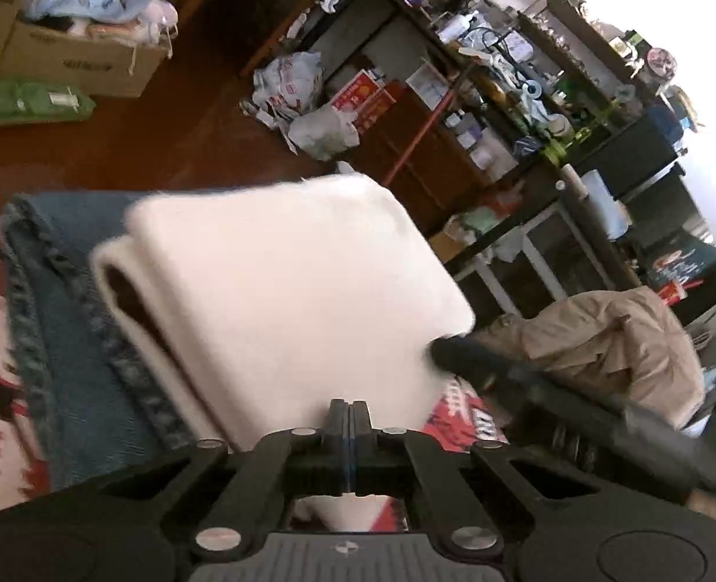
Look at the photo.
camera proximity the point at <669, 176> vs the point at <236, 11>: point at <669, 176>
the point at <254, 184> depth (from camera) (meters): 1.36
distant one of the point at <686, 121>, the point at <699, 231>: point at <699, 231>
